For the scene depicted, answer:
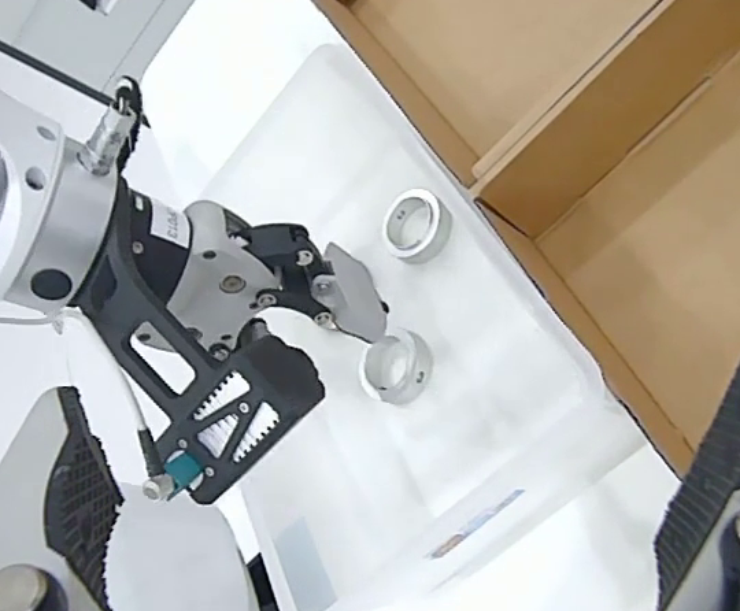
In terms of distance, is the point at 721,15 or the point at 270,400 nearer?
the point at 270,400

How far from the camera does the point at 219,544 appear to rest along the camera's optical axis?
54.6 centimetres

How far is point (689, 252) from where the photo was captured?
33.0 centimetres

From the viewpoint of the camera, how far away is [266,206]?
494 millimetres

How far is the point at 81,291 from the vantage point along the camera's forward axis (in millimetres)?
279

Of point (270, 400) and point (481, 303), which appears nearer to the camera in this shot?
point (270, 400)

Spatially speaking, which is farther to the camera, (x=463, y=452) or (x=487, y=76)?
(x=487, y=76)

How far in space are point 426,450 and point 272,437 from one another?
18.2 centimetres

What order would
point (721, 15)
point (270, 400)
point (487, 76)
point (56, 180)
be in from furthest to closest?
point (487, 76) → point (721, 15) → point (56, 180) → point (270, 400)

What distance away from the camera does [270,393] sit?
24.1cm

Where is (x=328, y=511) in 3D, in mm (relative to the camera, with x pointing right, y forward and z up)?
(-30, 405, -128)

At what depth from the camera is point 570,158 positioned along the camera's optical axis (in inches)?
14.00

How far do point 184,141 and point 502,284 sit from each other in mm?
433

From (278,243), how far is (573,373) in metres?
0.171

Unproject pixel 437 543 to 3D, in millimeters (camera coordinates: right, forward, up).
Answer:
(28, 302, -112)

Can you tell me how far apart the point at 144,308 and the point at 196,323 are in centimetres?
7.2

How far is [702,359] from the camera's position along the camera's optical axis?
311 millimetres

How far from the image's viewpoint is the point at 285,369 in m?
0.250

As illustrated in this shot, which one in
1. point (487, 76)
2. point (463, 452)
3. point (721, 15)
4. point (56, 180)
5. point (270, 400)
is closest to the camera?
point (270, 400)

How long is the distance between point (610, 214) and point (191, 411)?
0.247 metres

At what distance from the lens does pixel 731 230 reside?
1.050 feet

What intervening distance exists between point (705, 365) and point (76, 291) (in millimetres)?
286

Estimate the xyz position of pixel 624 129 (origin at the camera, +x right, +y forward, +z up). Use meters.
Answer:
(0.135, 0.354, 0.096)
